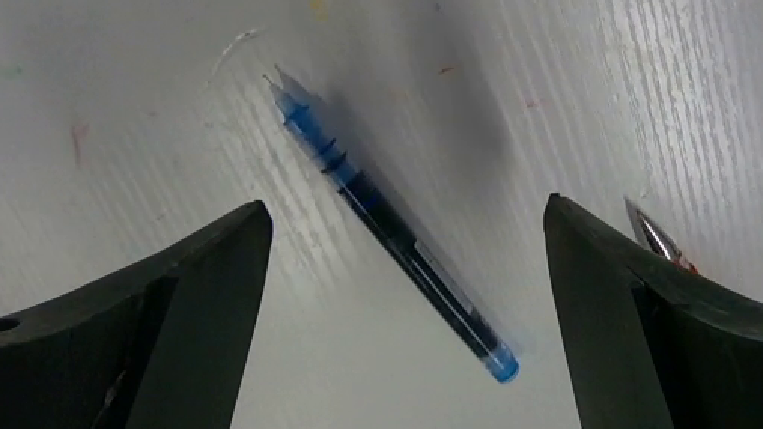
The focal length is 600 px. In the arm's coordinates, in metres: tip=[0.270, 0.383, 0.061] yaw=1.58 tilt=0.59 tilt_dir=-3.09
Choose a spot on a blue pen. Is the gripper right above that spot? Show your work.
Blue pen: at (352, 182)
Spot straight below the gripper: (412, 169)
Error right in the picture ≈ -0.017 m
Error up in the picture ≈ -0.003 m
Picture right, in the arm's axes = (cos(yaw), sin(yaw)) = (cos(1.58), sin(1.58)) = (-0.009, 1.000)
Picture up, in the arm's axes = (-sin(yaw), cos(yaw)) = (-1.000, -0.009)
Move = error right × picture right + error up × picture up = -0.017 × (-0.009, 1.000) + (-0.003) × (-1.000, -0.009) = (0.003, -0.017) m
Target = tip + move = (0.270, 0.383) + (0.003, -0.017) = (0.273, 0.366) m
Distance to move = √(0.003² + (-0.017)²) = 0.017 m
Lined up (within 0.02 m)? 0.017 < 0.02, so yes
